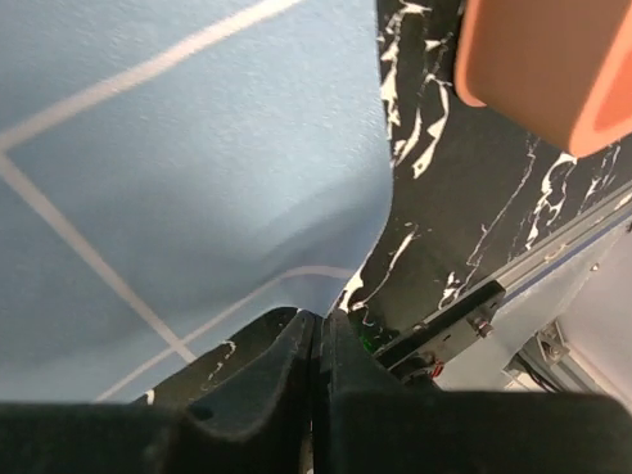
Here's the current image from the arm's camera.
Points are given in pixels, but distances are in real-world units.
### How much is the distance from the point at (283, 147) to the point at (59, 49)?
0.051 meters

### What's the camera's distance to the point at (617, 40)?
0.102 meters

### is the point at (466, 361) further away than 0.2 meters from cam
yes

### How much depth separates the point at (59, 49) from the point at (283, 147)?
0.040 meters

